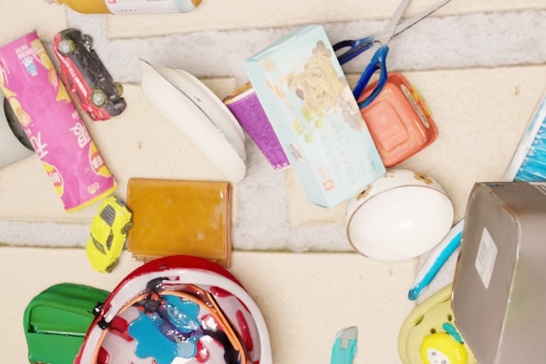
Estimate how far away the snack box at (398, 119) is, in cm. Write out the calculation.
Endpoints: (388, 74), (421, 151)
Actual size ≈ 8.9 cm
Size in the image = √((421 − 388)² + (151 − 74)²) = 84 px
Focal length ≈ 860 px
Depth = focal length × actual size ÷ size in the image = 860 × 8.9 ÷ 84 = 91.1 cm
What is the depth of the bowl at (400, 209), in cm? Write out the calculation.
Endpoints: (346, 214), (453, 214)
Actual size ≈ 11.7 cm
Size in the image = 453 − 346 = 107 px
Depth = focal length × actual size ÷ size in the image = 860 × 11.7 ÷ 107 = 94.0 cm
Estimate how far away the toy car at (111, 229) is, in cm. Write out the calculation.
Endpoints: (119, 199), (96, 271)
Actual size ≈ 9.3 cm
Size in the image = √((119 − 96)² + (271 − 199)²) = 76 px
Depth = focal length × actual size ÷ size in the image = 860 × 9.3 ÷ 76 = 105.2 cm
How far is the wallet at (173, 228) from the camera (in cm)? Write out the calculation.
Endpoints: (128, 232), (232, 231)
Actual size ≈ 12.5 cm
Size in the image = √((232 − 128)² + (232 − 231)²) = 104 px
Depth = focal length × actual size ÷ size in the image = 860 × 12.5 ÷ 104 = 103.4 cm
